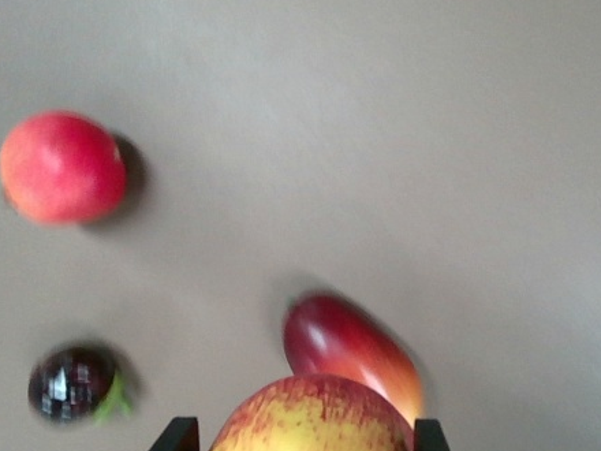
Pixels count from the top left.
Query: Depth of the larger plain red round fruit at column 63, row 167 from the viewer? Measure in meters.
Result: 0.358 meters
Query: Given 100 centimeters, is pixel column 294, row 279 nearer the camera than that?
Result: yep
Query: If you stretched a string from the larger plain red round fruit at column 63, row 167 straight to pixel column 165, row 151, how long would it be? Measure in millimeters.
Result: 79 millimeters
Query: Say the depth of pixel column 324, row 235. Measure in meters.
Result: 0.394 meters
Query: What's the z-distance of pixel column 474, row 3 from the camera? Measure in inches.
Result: 14.6 inches
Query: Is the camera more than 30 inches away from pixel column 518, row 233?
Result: nope
